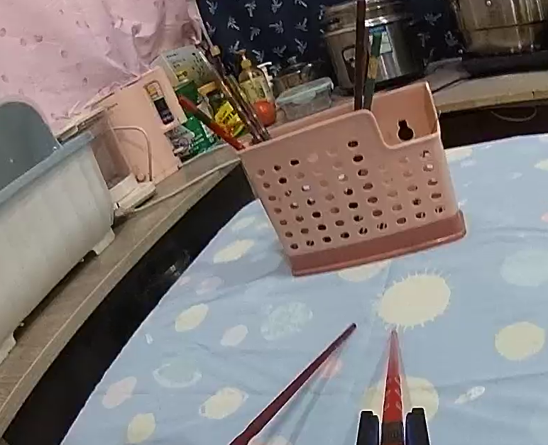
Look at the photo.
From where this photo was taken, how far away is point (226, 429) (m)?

The camera is 0.304 m from point (226, 429).

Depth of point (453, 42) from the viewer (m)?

Somewhere near 1.245 m.

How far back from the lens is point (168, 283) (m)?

Roughly 0.833 m.

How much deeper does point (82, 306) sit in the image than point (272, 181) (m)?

The gap is 0.085 m.

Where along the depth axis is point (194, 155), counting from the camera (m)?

Maybe 1.109 m.

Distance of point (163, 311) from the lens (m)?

It's about 0.532 m away.

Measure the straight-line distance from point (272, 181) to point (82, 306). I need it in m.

Looks like 0.285 m.

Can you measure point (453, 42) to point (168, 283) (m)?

Straight line: 1.097 m.

